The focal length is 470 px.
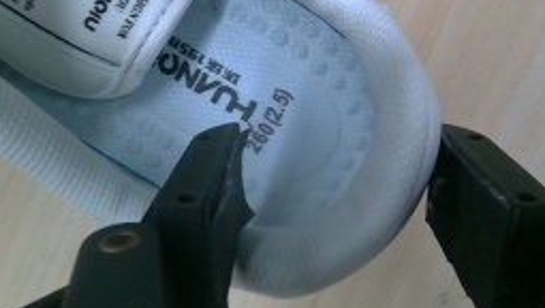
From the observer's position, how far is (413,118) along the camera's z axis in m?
0.090

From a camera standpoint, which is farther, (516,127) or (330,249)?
(516,127)

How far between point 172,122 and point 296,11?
0.169 feet

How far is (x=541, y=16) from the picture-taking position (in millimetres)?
174

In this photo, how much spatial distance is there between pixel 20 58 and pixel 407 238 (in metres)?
0.148

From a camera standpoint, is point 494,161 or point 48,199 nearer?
point 494,161

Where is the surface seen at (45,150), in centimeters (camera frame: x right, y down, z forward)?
(-4.8, -0.1, 10.2)

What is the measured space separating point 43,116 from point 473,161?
8.9 cm

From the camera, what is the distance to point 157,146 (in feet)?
0.482

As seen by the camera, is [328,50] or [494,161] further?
[328,50]

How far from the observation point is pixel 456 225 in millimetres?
86

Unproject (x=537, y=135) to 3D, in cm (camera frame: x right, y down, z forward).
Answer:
(10.5, -0.7, 17.8)

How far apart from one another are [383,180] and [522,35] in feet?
0.413

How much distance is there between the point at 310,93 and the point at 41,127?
0.237ft

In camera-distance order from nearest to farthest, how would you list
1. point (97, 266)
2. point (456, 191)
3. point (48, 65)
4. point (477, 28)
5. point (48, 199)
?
point (97, 266) → point (456, 191) → point (48, 65) → point (477, 28) → point (48, 199)

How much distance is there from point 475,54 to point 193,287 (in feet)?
0.496

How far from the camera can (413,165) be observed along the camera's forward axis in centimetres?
8.8

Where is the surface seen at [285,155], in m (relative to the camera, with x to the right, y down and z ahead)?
(0.004, 0.000, 0.141)

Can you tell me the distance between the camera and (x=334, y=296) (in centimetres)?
19.1

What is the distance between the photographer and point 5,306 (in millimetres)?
203

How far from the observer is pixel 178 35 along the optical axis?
14.5 centimetres

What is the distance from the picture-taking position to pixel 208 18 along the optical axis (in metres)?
0.143

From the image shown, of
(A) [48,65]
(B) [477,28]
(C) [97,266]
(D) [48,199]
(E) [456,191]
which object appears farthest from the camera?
(D) [48,199]
